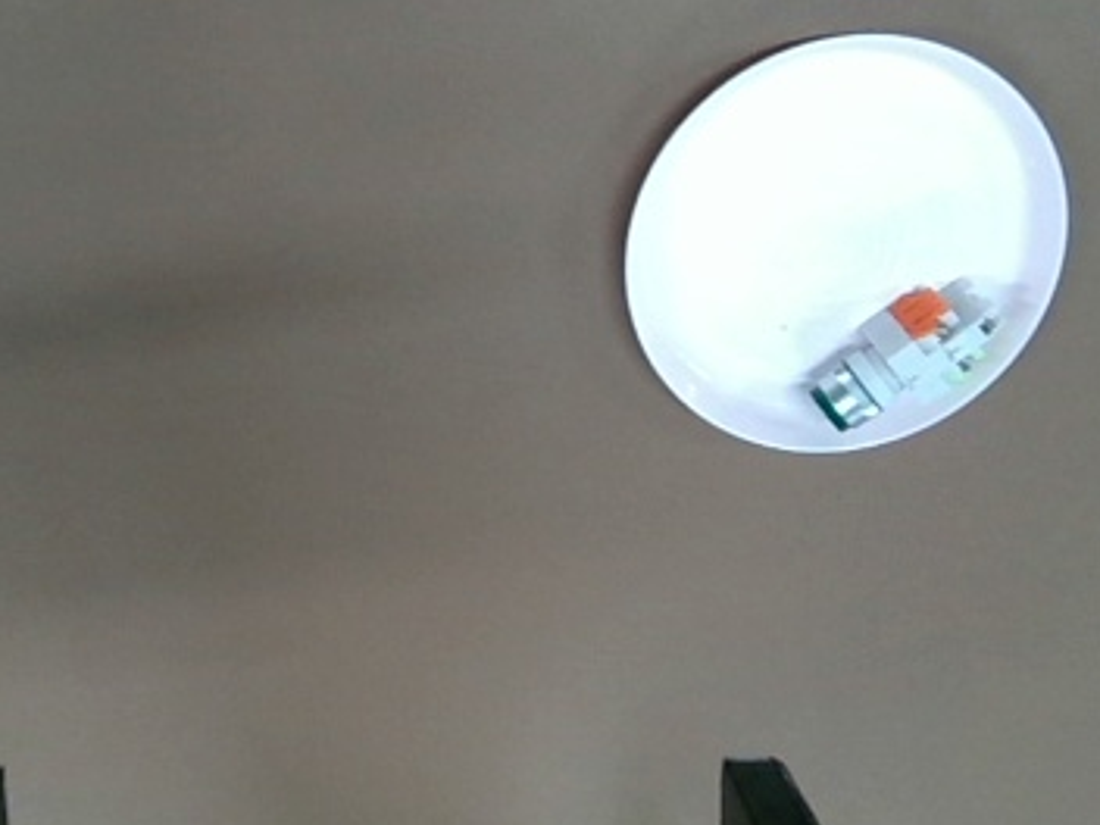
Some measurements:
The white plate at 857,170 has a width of 7.3 inches.
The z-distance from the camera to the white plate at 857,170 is 20.0 inches.
